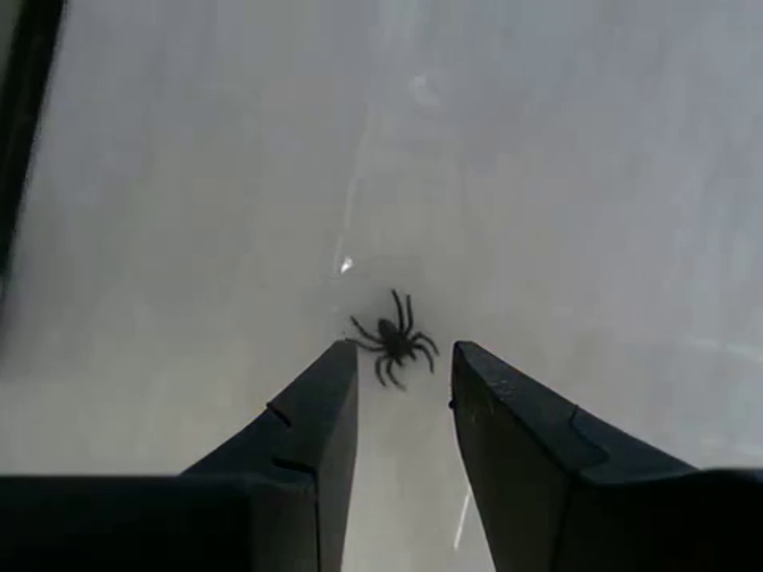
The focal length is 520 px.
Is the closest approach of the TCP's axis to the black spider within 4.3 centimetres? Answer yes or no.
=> Yes.
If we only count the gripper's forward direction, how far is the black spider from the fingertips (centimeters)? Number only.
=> 7.0
